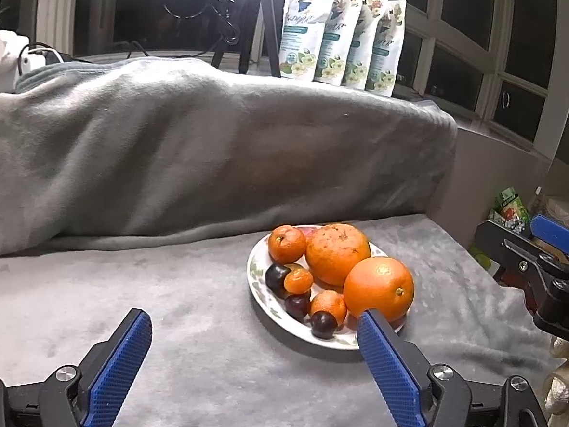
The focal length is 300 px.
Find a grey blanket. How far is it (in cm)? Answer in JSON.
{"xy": [135, 153], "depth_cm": 29.5}
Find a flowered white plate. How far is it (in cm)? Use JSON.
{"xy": [258, 262], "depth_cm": 31.2}
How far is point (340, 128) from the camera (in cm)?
36.1
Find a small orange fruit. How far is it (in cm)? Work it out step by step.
Position in the image: (285, 240)
Opposite edges: (268, 247), (306, 240)
Span in pixels = √((306 - 268)² + (247 - 240)²) = 39 px
Actual span ≈ 4.1 cm
Distance = focal length · actual span / span in pixels = 300 · 4.1 / 39 = 31.5 cm
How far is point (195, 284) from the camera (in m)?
0.309
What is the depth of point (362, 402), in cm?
20.9
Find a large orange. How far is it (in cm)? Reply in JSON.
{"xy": [379, 284], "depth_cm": 23.2}
